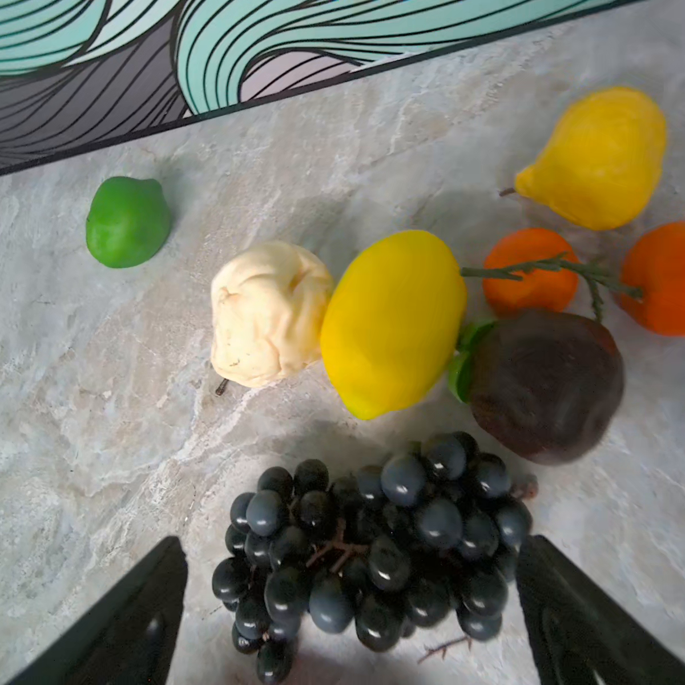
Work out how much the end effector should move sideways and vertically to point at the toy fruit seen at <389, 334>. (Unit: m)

0.019 meters to the right, 0.013 meters up

